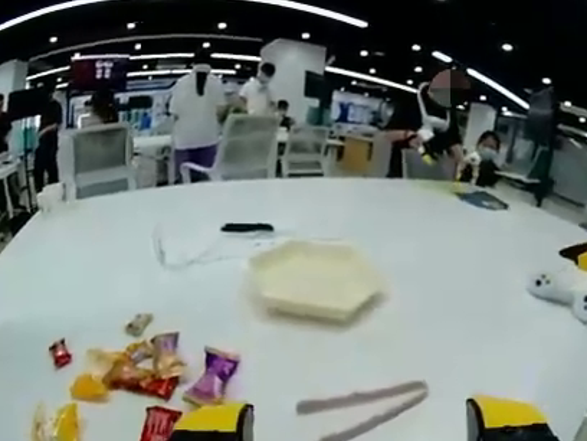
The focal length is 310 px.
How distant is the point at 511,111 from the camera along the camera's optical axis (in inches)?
173.81

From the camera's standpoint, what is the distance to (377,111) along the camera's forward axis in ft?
17.967

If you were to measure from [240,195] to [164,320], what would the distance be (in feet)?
2.057

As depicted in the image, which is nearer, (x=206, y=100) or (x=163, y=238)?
(x=163, y=238)

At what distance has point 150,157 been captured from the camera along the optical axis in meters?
2.492

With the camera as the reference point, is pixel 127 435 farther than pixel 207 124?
No

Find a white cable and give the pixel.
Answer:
(233, 255)

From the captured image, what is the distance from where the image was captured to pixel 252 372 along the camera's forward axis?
1.000 feet

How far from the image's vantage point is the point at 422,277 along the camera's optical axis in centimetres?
52.7

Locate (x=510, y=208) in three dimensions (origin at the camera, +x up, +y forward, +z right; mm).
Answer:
(93, 1233, 1054)

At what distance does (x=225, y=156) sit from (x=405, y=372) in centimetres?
165.7

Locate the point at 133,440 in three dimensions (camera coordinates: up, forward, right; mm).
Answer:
(-192, 203, -166)

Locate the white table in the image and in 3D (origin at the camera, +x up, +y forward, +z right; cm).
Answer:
(463,339), at (-16.5, 35.6, 23.6)

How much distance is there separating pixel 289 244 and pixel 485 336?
0.371 metres

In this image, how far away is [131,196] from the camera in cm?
92.3

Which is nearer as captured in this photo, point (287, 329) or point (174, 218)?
point (287, 329)

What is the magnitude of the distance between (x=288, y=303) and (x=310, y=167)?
290.1 cm

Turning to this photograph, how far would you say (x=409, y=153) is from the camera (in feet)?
5.017

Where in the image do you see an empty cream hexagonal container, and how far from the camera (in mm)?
[314,280], 494 mm

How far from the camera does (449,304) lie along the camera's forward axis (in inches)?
17.37

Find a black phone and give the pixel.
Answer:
(248,228)
